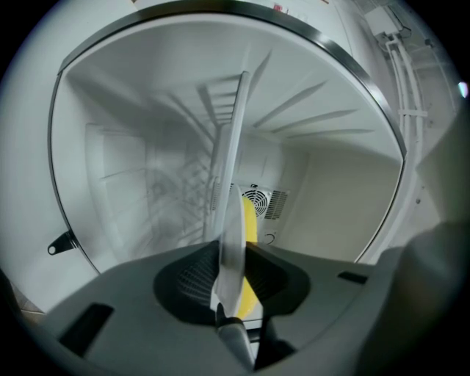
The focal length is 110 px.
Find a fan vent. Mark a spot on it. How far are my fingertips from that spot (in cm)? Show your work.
Where the fingertips would meet: pixel (242, 238), depth ≈ 11.0 cm
Fan vent: pixel (277, 199), depth ≈ 28.5 cm
Forward = object depth − fingertip depth = 28.5 − 11.0 = 17.5 cm
Right of the fingertips ≈ 10.9 cm
Down from the fingertips ≈ -2.2 cm
Straight-line distance = √(forward² + right² + down²) = √(17.5² + 10.9² + (-2.2)²) = 20.7 cm
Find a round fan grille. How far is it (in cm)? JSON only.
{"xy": [255, 196], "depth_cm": 27.1}
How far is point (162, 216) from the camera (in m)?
0.27
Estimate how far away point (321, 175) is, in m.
0.22
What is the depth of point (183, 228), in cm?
29.1
